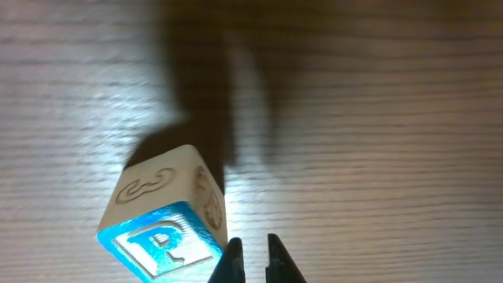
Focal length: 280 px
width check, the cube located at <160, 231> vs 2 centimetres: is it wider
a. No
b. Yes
b
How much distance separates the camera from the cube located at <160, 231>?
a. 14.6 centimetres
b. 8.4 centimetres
b
